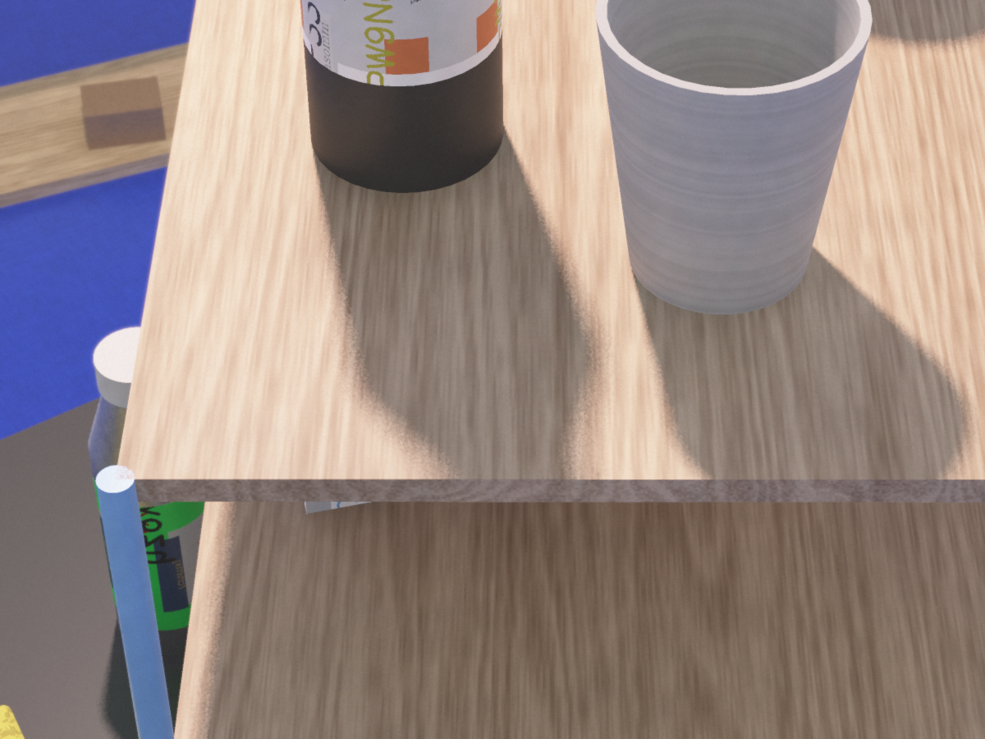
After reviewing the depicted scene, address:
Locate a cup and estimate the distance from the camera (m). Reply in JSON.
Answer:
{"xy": [726, 150], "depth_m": 0.679}

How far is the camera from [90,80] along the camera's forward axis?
2793mm

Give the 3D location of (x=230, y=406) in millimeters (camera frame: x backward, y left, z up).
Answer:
(-705, 72, -10)

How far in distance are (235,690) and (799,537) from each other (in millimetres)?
195

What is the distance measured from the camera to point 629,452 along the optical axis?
69.0 cm

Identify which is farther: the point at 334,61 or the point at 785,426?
the point at 334,61

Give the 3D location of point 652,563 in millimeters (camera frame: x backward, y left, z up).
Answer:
(-847, -53, -64)

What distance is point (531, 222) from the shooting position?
0.761m

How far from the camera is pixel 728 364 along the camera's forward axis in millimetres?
714

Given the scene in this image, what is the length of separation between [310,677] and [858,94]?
25.4 cm

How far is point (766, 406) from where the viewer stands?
702 millimetres

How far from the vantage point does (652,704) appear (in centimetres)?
80.3

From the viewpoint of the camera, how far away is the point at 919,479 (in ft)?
2.233

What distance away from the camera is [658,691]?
0.807 meters

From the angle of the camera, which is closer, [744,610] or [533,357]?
[533,357]

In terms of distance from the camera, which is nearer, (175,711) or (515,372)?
(515,372)

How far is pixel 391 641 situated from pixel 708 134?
0.751 ft

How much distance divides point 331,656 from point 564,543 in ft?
0.295
